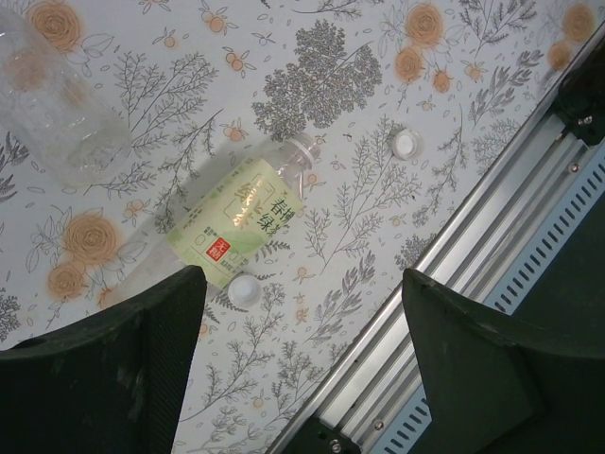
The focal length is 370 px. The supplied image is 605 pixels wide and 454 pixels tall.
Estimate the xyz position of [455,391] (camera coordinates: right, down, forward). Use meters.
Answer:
(0.042, 0.044, 0.099)

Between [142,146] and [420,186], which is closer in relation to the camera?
[142,146]

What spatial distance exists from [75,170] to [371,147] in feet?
0.864

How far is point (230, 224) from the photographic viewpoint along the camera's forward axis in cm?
28.1

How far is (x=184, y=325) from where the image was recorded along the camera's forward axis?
0.120 m

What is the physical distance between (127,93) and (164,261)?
5.83 inches

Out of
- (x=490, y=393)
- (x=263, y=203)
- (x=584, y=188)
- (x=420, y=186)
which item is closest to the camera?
(x=490, y=393)

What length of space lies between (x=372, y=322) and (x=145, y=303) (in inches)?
12.20

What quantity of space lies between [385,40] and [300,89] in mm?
97

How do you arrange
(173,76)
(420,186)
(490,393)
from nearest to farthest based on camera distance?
(490,393)
(173,76)
(420,186)

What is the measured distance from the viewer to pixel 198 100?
32.2 cm

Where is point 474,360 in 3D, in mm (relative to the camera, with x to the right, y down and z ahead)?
(42, 32, 87)

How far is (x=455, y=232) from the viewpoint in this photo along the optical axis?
38.7 cm

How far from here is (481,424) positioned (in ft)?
0.280

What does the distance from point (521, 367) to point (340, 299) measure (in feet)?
0.992

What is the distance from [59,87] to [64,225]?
0.113 meters

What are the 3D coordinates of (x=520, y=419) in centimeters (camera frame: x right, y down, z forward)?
(4.2, 3.6, 6.9)

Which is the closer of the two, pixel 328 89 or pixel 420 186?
pixel 328 89

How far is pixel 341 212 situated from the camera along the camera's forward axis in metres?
0.359

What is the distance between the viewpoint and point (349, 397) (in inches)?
15.03

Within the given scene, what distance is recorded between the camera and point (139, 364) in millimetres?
93

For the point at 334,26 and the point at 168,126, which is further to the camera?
the point at 334,26

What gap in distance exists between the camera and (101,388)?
0.257 feet
